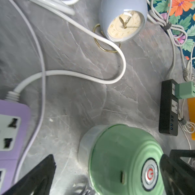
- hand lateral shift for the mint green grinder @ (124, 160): Right by 0.6 inches
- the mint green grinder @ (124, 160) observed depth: 4.2 inches
